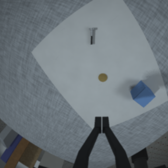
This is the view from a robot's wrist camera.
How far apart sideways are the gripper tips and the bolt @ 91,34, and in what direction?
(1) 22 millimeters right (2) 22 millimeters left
(2) 22 millimeters left

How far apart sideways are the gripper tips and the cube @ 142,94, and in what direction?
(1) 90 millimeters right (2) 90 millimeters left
(1) 90 millimeters right

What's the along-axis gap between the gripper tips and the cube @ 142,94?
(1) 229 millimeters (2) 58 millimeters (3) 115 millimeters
(2) 58 millimeters

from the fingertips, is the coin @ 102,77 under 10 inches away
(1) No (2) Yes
(2) Yes

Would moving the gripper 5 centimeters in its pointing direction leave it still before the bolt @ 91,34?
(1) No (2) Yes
(2) Yes

